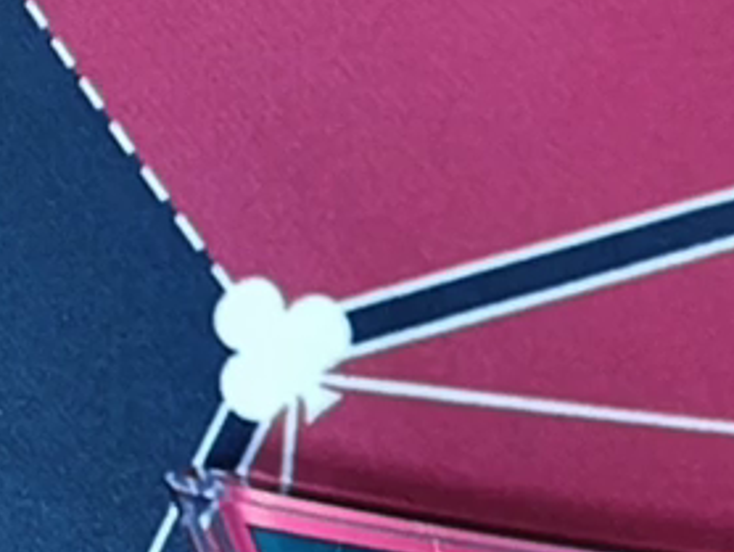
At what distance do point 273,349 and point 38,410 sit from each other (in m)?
0.03

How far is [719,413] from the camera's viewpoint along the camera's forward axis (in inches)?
3.60

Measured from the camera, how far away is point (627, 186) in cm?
9.6

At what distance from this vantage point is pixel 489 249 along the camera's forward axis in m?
0.10

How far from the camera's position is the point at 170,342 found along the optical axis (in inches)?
4.13

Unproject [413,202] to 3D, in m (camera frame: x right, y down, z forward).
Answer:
(0.005, -0.008, 0.100)

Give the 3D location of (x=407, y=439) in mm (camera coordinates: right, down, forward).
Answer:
(4, 18, 98)

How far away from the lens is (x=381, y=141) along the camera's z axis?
0.10m

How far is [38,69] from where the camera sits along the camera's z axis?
0.11 metres

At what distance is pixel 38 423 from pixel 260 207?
0.04 m

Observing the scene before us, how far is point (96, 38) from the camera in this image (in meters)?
0.11

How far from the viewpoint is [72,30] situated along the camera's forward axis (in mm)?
111

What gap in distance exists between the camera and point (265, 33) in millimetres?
106

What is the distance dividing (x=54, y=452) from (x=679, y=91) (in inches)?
3.35

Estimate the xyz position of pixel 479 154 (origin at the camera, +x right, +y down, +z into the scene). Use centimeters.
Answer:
(1.2, -1.3, 9.9)

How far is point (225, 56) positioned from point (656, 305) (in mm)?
57

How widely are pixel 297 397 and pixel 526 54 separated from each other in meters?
0.05

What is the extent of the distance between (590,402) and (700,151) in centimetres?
3.0
